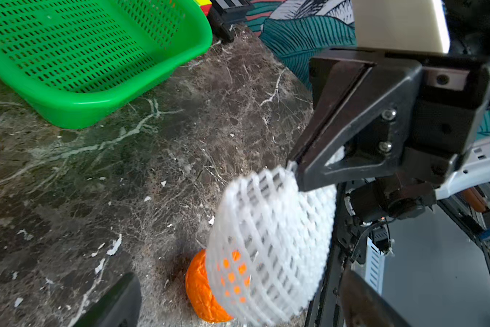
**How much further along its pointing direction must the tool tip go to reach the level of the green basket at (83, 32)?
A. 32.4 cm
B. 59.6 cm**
A

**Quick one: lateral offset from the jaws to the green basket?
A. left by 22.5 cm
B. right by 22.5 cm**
A

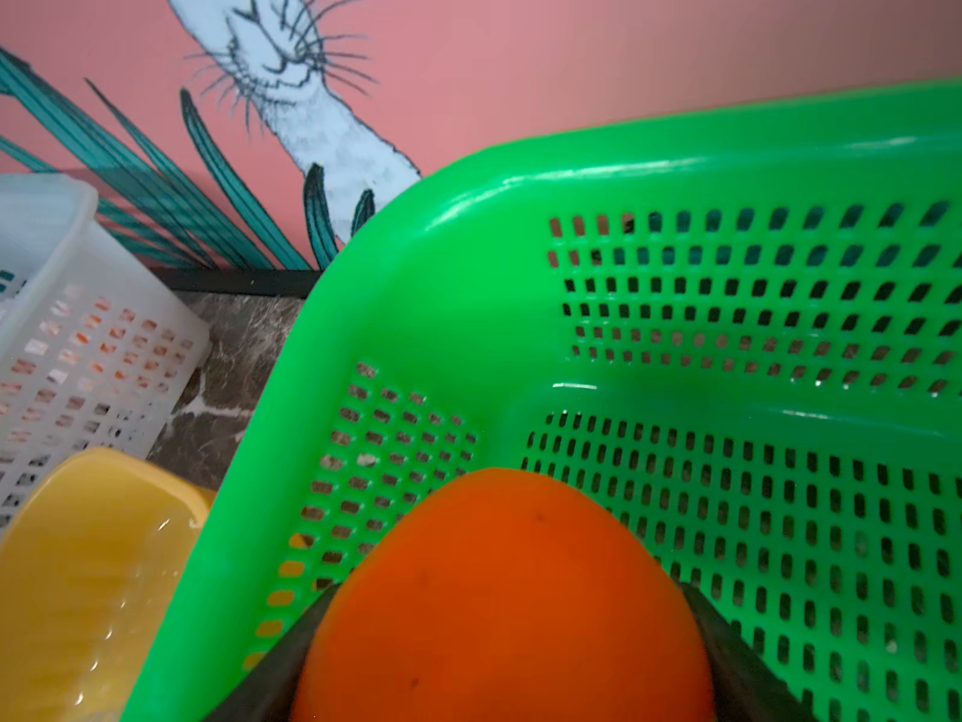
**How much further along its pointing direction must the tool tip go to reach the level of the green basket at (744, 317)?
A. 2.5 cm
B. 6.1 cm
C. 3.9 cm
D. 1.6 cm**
B

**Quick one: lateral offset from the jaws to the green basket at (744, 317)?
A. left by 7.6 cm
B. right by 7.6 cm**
B

